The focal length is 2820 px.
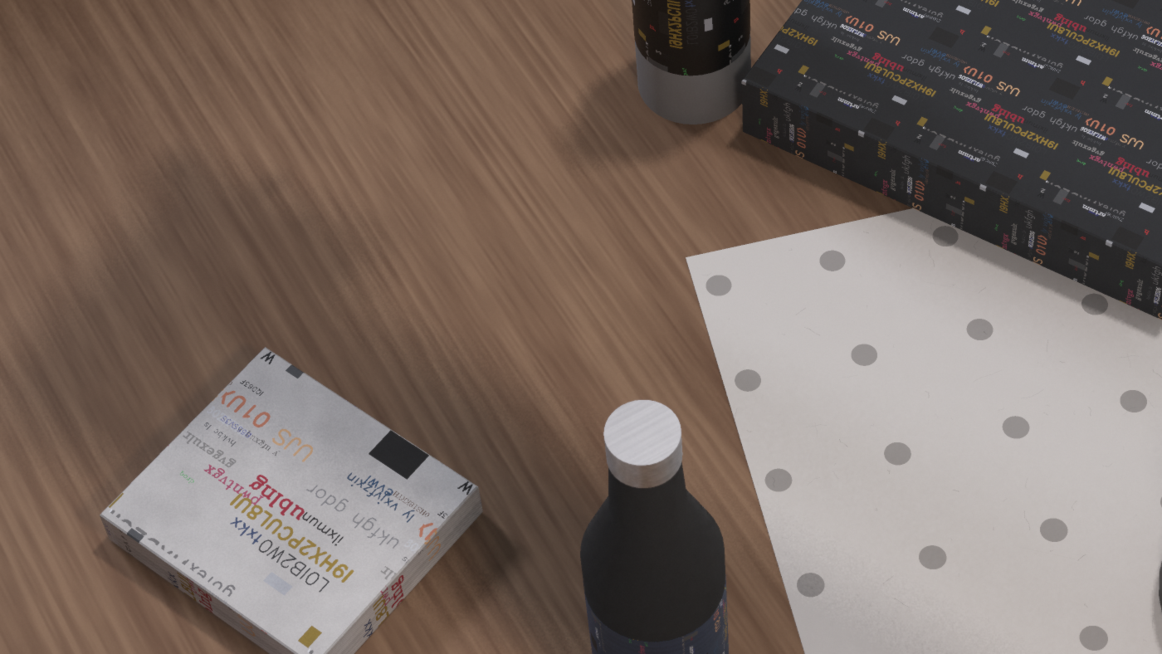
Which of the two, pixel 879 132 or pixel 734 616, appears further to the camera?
pixel 879 132

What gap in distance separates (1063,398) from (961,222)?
11.1 cm

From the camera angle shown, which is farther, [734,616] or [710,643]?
[734,616]

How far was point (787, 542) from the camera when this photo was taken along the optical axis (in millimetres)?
1323

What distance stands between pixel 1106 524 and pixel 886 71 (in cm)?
26.2

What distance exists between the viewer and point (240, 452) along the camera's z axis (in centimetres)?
134.3

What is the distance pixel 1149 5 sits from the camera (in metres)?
1.438

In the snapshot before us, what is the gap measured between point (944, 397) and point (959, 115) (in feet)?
0.481

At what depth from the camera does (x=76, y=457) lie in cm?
137.6

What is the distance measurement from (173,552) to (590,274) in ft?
0.845

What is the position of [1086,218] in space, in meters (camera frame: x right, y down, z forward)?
(0.245, -0.053, 1.365)

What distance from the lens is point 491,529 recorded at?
1.338 m

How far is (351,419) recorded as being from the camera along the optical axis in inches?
53.13

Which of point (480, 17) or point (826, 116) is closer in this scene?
point (826, 116)

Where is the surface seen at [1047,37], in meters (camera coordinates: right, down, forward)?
(0.237, -0.147, 1.430)

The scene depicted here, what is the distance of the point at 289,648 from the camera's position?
4.206ft

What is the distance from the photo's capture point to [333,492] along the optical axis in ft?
4.353

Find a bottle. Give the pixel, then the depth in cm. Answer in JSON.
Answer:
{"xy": [652, 547], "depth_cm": 113.0}
